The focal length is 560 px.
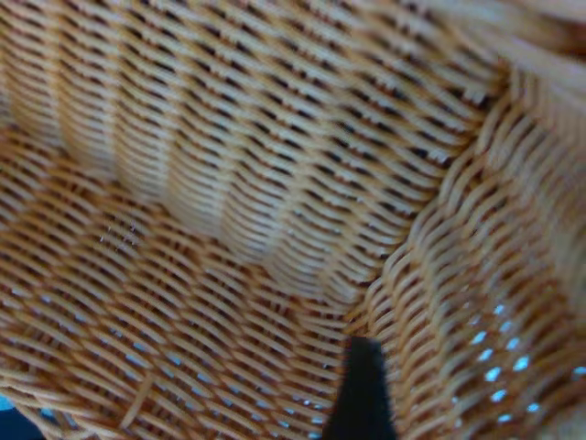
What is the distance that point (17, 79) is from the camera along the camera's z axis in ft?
0.962

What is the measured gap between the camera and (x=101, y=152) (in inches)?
12.14

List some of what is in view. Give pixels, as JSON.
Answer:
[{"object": "brown weave", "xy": [230, 183]}]

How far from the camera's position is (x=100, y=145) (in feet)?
1.002

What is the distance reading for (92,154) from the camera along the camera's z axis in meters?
0.311

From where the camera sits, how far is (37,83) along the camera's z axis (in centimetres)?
29.2
